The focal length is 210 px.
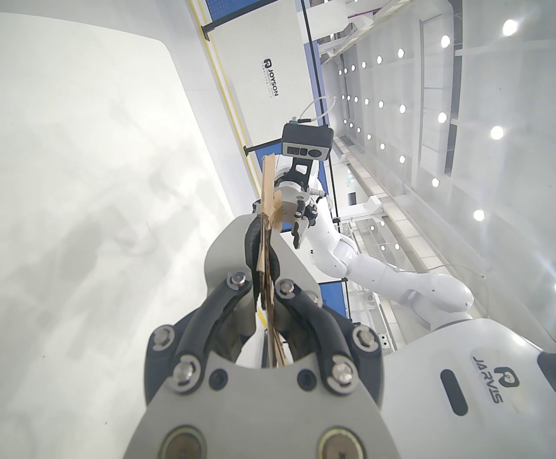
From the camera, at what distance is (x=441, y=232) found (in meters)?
4.575

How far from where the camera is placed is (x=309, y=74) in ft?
7.886

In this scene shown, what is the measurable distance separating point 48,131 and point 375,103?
7.301 m

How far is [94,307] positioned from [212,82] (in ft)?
9.220

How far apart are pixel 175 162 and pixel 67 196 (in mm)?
246

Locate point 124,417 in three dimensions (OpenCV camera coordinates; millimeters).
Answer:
(-177, 232, 241)

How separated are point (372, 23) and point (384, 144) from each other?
2859 mm

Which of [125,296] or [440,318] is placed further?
[440,318]

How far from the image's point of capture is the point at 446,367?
328 mm

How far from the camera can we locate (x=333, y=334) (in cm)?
6.8

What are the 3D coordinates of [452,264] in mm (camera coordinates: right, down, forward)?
(4178, 692, 4434)

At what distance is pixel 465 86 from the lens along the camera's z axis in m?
3.167

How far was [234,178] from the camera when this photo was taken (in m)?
2.530

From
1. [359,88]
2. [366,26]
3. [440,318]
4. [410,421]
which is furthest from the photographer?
[359,88]

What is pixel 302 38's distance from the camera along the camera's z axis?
7.304 ft

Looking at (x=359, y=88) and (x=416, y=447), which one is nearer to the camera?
(x=416, y=447)

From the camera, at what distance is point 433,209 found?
4.724m

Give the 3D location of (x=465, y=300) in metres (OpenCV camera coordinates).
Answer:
(0.444, 0.148, 0.434)

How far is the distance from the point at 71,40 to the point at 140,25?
1.668 meters

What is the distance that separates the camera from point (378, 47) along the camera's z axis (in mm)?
4844

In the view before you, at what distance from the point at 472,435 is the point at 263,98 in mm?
3141

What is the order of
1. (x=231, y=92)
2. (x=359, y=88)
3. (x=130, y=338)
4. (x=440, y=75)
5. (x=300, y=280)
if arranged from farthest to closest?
1. (x=359, y=88)
2. (x=440, y=75)
3. (x=231, y=92)
4. (x=130, y=338)
5. (x=300, y=280)
